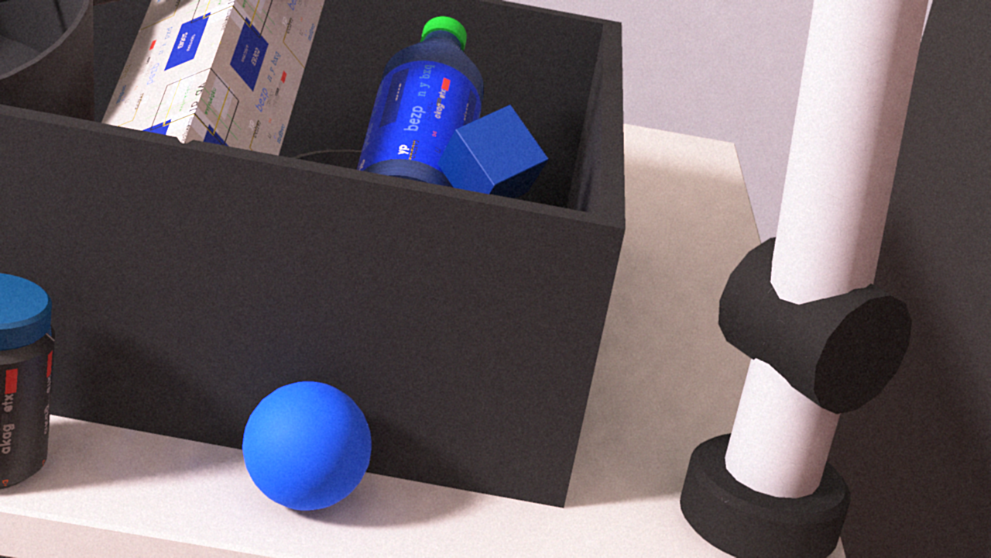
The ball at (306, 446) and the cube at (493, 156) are 21.4 centimeters apart.
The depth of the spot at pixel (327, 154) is 114.5 centimeters.
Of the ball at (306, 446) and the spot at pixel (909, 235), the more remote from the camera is the spot at pixel (909, 235).
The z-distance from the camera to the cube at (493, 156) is 94.1 centimeters.
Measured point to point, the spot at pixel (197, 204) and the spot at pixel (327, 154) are 30.2 centimeters apart.
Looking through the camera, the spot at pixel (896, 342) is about 86.1 centimeters away.
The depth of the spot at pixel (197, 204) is 84.9 centimeters.
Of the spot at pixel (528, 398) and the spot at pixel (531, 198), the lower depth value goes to the spot at pixel (528, 398).
